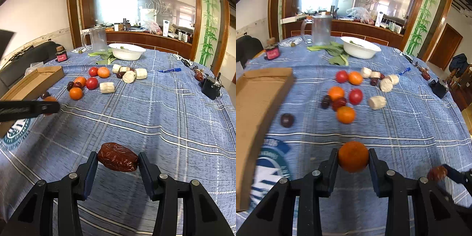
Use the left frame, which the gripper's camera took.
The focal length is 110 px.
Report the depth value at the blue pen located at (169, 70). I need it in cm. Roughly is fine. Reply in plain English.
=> The camera is 33 centimetres from the blue pen located at (169, 70).
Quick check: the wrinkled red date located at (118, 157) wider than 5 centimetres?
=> no
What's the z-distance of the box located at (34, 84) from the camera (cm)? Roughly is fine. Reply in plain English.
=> Estimated at 33 centimetres.
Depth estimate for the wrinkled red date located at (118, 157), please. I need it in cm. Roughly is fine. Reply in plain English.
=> Depth: 10 centimetres.
